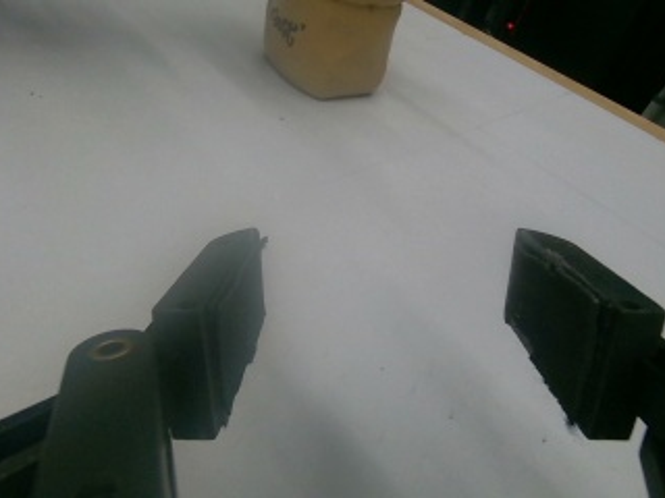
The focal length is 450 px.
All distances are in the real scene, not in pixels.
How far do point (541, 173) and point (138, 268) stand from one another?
228 millimetres

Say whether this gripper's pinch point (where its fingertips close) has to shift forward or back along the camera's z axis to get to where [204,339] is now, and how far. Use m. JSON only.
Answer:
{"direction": "back", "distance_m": 0.039}

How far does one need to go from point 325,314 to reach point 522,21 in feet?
6.423

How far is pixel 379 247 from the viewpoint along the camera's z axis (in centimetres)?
19.4

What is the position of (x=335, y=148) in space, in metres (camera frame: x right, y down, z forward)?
(0.002, -0.054, 0.242)

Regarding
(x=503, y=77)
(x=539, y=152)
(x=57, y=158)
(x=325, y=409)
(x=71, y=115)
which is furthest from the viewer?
(x=503, y=77)

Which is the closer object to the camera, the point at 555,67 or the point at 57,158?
the point at 57,158

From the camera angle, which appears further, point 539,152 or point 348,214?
point 539,152

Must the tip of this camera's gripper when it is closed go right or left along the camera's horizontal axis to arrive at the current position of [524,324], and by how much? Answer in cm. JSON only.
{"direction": "right", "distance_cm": 2.6}

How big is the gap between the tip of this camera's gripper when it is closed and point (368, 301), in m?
0.061

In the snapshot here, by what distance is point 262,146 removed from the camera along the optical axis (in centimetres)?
23.0

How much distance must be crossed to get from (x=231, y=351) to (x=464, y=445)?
0.091 metres

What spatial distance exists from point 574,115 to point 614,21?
4.547 ft

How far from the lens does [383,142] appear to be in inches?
10.12

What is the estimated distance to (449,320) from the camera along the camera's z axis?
0.172 metres

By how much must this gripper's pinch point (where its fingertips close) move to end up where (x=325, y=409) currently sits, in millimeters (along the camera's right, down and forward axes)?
(-15, 43, 26)

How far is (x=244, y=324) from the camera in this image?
0.294ft

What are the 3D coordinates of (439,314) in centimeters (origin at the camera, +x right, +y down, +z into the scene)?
(4.2, 2.5, 17.3)

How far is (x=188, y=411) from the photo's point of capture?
0.247 feet

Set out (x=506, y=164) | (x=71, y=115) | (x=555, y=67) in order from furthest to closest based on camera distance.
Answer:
(x=555, y=67)
(x=506, y=164)
(x=71, y=115)

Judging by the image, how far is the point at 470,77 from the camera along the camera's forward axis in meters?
0.355

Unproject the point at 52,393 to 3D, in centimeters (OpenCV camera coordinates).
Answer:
(-7.7, 4.0, 12.7)

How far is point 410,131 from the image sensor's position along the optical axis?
27.1 cm

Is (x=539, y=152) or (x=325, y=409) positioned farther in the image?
(x=539, y=152)

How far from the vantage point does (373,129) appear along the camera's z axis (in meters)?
0.265

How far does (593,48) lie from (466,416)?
5.590 ft
